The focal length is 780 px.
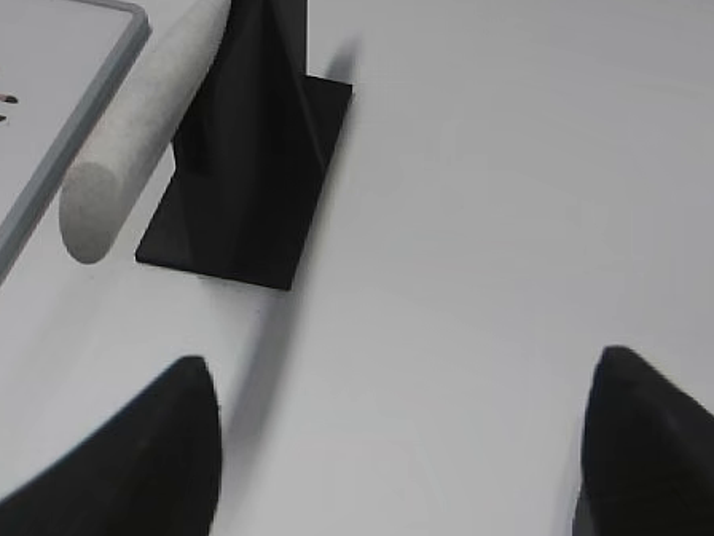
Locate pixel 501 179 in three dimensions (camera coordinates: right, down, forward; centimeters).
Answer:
(8.3, -5.1, 44.7)

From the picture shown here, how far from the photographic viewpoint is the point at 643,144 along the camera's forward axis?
472 millimetres

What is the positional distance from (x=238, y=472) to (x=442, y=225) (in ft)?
0.555

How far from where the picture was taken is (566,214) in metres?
0.434

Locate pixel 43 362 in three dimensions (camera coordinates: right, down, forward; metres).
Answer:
(-0.139, 0.042, 0.363)

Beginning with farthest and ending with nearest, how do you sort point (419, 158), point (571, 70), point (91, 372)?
1. point (571, 70)
2. point (419, 158)
3. point (91, 372)

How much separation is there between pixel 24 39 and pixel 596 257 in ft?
1.168

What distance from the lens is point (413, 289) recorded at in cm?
39.8

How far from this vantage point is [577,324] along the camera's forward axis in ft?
1.283

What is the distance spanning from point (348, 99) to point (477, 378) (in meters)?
0.197

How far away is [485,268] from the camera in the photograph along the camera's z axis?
408 millimetres

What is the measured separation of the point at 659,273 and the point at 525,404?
11.5 cm

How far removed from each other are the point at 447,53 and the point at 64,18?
238 millimetres

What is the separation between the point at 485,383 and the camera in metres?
0.369

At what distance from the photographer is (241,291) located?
39.2 centimetres

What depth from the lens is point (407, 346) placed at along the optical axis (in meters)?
0.378

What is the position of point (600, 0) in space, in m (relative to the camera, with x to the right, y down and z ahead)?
(0.178, -0.196, 0.562)

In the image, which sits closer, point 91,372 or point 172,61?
point 172,61

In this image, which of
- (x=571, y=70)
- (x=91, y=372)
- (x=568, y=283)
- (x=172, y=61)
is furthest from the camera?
(x=571, y=70)

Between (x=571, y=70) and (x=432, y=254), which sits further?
(x=571, y=70)

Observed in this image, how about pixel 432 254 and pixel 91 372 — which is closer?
pixel 91 372

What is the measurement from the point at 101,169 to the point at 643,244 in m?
0.300

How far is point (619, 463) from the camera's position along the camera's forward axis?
106mm
